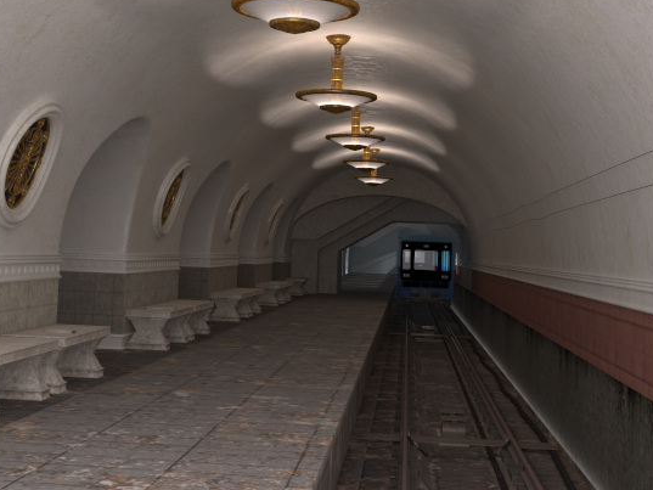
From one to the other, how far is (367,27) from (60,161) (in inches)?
158

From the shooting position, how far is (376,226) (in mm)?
34802

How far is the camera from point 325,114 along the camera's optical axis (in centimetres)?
2010

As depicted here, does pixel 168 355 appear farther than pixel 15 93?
Yes

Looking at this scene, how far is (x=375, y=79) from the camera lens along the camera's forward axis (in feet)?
53.6

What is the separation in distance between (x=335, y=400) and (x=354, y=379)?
1672 millimetres

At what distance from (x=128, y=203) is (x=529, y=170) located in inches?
211

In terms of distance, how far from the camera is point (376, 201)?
3322 cm

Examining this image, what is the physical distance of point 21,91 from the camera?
893 cm

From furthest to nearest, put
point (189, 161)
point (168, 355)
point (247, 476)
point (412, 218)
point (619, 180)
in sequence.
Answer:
point (412, 218) → point (189, 161) → point (168, 355) → point (619, 180) → point (247, 476)

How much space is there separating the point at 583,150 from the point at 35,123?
17.2 ft

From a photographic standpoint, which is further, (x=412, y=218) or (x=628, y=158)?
(x=412, y=218)

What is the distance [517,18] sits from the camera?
360 inches

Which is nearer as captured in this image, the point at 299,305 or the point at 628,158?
the point at 628,158

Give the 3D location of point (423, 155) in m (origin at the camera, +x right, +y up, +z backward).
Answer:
(2.34, 2.18, -25.99)

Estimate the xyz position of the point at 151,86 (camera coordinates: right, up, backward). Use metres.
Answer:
(-1.95, 1.76, -11.89)

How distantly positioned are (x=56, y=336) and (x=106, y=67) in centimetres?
260

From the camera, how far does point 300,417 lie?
897 centimetres

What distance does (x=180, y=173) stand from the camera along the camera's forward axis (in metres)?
15.7

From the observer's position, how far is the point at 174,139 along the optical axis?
14.4 metres

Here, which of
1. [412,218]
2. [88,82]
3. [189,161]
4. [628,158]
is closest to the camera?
[628,158]

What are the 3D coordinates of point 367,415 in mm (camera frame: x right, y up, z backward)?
(604, -2493, -16157)

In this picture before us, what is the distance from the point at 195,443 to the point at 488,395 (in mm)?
10224
